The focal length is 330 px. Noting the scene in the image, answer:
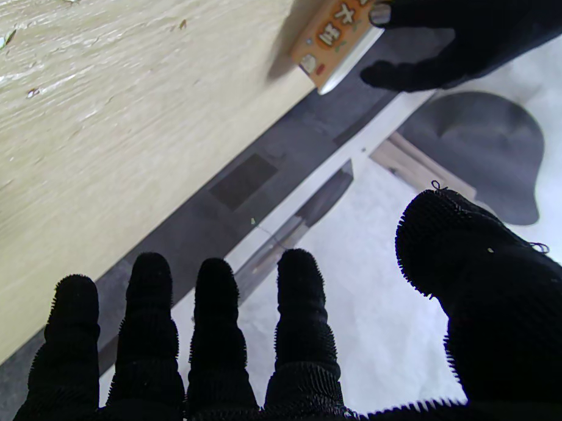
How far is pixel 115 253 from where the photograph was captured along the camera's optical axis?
384mm

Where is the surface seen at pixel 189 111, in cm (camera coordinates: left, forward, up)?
(7.3, 25.6, 7.9)

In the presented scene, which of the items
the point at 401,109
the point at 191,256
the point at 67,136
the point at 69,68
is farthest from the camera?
the point at 401,109

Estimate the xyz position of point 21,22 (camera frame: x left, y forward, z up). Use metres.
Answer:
(0.080, 0.092, 0.059)

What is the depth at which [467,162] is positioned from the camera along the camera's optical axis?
819mm

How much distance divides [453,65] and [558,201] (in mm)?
707

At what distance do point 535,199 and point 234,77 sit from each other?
0.817m

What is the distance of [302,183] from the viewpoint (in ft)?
1.930

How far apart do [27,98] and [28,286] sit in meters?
0.191

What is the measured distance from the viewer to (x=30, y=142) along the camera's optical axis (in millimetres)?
131

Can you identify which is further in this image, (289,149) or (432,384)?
(289,149)

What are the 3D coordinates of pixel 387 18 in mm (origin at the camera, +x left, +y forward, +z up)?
(-93, 315, 171)

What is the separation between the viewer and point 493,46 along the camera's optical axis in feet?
0.971

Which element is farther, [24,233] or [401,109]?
[401,109]

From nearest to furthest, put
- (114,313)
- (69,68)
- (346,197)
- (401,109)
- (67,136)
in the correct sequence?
1. (69,68)
2. (67,136)
3. (114,313)
4. (346,197)
5. (401,109)

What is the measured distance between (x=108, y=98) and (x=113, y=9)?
4.8cm

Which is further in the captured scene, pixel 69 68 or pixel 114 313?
pixel 114 313

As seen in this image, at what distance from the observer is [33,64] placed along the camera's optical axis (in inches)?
4.18

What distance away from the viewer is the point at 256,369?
1.382 ft

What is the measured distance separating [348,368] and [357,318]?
7.0cm

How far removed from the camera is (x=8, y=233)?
163 mm

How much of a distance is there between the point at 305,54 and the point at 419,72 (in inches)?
4.49

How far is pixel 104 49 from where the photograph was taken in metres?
0.131
